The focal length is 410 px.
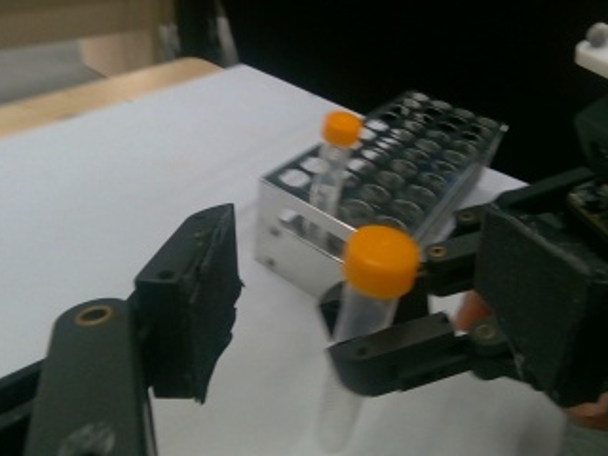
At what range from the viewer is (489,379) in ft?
0.416

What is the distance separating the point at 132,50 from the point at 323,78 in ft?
2.897

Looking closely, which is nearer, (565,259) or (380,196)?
(565,259)

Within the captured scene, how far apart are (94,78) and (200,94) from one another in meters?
1.858

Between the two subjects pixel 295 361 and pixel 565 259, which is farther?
pixel 295 361

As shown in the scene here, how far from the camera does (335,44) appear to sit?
1163 millimetres

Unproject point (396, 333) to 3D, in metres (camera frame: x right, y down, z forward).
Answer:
(0.029, 0.033, 0.130)

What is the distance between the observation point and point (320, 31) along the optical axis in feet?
3.874

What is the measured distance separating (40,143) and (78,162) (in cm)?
5.0

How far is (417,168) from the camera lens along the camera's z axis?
30.1 centimetres

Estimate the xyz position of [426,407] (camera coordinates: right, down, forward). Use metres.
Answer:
(0.072, 0.106, 0.240)

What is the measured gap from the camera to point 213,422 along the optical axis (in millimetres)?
220

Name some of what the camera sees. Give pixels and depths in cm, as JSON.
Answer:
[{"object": "tube", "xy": [377, 265], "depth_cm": 11.7}]

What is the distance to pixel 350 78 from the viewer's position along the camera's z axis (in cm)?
117.6

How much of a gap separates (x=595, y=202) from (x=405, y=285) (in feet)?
0.269

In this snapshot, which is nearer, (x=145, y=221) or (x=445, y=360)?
(x=445, y=360)

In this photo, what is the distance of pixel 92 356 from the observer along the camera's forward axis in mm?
64

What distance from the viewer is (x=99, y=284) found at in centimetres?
27.8
